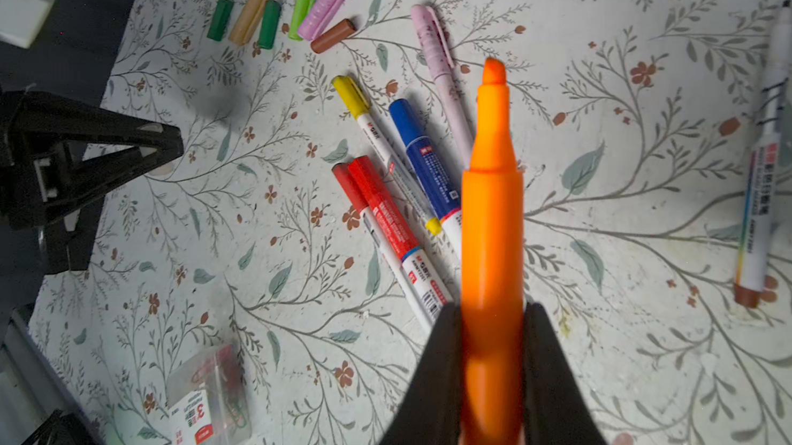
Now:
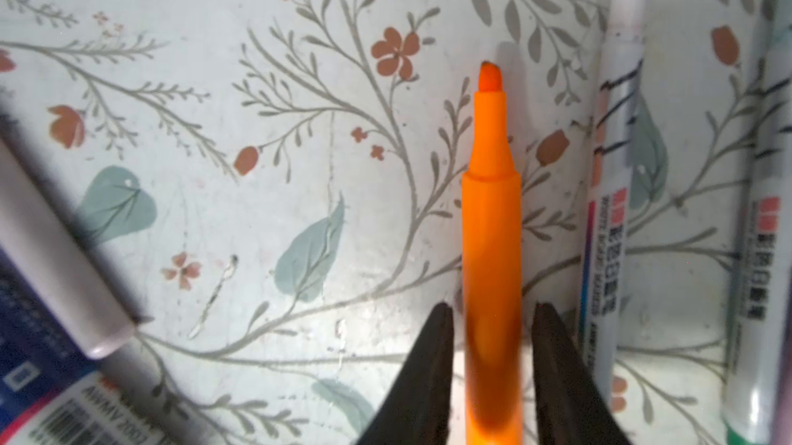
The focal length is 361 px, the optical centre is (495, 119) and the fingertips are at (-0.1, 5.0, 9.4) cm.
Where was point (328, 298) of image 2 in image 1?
[588, 194]
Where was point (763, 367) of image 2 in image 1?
out of view
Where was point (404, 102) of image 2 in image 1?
[644, 97]
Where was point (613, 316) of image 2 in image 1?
[766, 218]
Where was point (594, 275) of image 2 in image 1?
[754, 191]
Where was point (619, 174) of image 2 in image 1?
[771, 135]
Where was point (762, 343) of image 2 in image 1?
out of view
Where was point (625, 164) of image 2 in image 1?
[775, 130]
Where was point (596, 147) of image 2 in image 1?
[757, 122]
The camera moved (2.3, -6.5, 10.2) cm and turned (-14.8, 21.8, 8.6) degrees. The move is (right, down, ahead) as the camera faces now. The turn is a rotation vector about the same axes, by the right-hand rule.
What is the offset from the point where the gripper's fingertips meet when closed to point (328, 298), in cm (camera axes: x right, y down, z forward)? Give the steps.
In image 1: (588, 194)
Lens distortion: small
Corrected for the turn = (588, 194) rotated by (14.8, -21.8, -8.6) degrees = (451, 94)
Disparity in y = 94 − 298 = -204 px
Pixels from centre = 94 − 119 = -25 px
Depth = (focal length × move down − pixels from centre × move ahead) ÷ disparity = (361 × (-6.5) − (-25) × 10.2) ÷ (-204) = (-2346.5 − (-255)) ÷ (-204) = -2091.5 ÷ (-204) = 10.3 cm
Right of the camera ≈ -4.8 cm
Down from the camera ≈ 4.8 cm
Offset = (right, down, depth) − fingertips = (-4.8, 4.8, 10.3) − (-0.1, 5.0, 9.4) = (-4.7, -0.2, 0.9) cm
Between the fingers? maybe
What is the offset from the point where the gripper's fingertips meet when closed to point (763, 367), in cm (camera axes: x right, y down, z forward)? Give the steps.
In image 1: out of view, so can't triangulate
Depth by eye ≈ 9.0 cm
Right of the camera ≈ 6.8 cm
Down from the camera ≈ 5.8 cm
Offset = (right, down, depth) − fingertips = (6.8, 5.8, 9.0) − (-0.1, 5.0, 9.4) = (6.9, 0.8, -0.4) cm
Between the fingers? no
